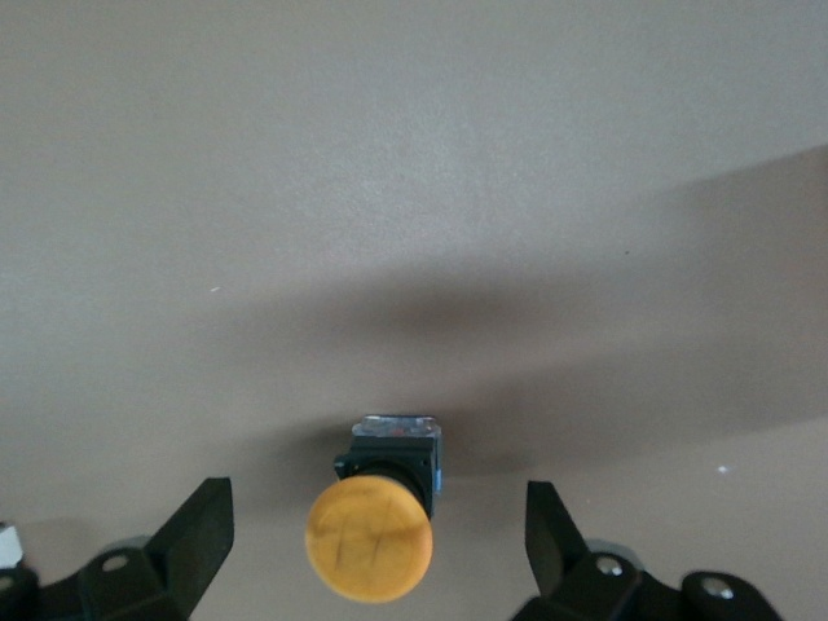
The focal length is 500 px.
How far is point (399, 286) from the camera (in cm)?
21.6
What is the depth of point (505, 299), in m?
0.215
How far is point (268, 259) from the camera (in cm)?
21.7
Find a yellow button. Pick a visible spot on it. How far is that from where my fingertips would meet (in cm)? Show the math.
Where the fingertips would meet: at (384, 494), depth ~ 16.4 cm
Yellow button: at (369, 544), depth ~ 14.3 cm
Forward = object depth - fingertip depth = 14.3 - 16.4 = -2.1 cm
Right of the fingertips ~ -0.3 cm
Down from the fingertips ~ 0.7 cm
Distance = sqrt(forward**2 + right**2 + down**2) = sqrt((-2.1)**2 + (-0.3)**2 + 0.7**2) = 2.2 cm
